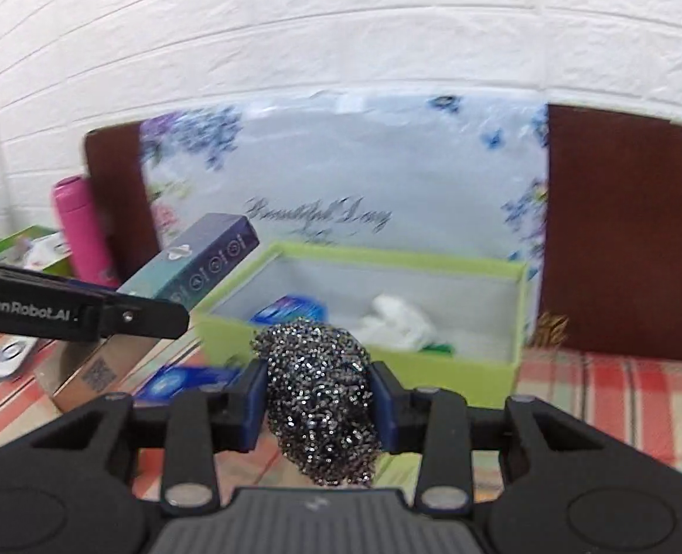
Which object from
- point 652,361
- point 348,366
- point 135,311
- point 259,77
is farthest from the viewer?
point 259,77

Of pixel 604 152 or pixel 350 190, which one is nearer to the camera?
pixel 604 152

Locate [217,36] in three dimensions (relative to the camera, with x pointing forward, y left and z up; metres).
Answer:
(0.440, 0.142, 0.282)

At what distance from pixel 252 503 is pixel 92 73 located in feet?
2.270

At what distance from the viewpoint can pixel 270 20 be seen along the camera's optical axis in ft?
1.345

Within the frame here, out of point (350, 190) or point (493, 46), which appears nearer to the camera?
point (493, 46)

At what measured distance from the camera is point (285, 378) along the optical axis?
0.127 metres

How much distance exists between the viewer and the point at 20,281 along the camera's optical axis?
109 millimetres

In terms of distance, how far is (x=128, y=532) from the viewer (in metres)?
0.045

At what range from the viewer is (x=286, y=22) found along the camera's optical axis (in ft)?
1.331

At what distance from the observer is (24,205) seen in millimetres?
757

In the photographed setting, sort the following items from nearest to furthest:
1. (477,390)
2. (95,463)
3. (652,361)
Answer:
1. (95,463)
2. (477,390)
3. (652,361)

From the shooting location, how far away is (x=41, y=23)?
0.532 meters

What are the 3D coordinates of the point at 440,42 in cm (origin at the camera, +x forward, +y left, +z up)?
(36.2, -9.7, 22.1)

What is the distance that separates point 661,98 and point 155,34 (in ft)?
1.923

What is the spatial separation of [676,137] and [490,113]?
0.599 ft

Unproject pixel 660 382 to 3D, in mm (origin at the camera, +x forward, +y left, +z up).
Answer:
(333, -313, -104)

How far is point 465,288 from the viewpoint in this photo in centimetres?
42.8

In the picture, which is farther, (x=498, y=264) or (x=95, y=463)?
(x=498, y=264)

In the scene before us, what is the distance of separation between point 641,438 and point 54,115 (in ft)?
3.022

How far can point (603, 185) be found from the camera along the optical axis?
1.112ft

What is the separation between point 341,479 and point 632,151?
369 mm

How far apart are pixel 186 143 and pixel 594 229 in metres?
0.464
